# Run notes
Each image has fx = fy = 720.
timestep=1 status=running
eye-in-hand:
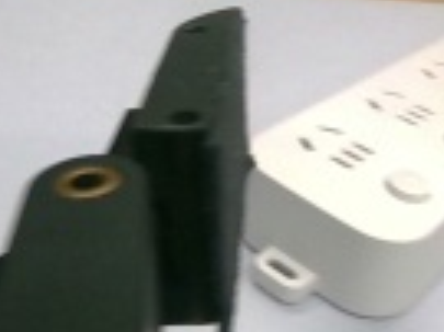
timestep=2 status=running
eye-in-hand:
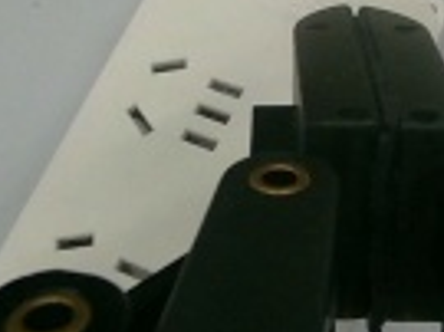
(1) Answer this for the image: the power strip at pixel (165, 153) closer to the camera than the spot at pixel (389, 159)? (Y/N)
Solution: N.
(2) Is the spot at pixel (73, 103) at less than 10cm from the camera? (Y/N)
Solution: N.
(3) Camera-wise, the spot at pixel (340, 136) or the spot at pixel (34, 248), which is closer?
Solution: spot at pixel (340, 136)
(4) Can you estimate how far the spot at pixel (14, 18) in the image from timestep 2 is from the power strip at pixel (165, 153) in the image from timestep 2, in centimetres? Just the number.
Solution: 8.7
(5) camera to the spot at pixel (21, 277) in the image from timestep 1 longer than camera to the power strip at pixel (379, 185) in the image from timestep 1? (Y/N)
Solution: N.
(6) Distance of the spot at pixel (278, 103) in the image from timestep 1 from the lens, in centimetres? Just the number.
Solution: 32.6
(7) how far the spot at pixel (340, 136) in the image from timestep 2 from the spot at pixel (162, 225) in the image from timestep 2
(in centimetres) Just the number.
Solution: 7.7
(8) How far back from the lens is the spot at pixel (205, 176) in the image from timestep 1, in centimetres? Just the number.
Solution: 8.1
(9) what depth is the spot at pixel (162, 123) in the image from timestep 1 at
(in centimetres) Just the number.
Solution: 8.0
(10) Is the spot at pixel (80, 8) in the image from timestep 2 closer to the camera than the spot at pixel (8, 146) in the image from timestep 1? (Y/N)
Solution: Y.
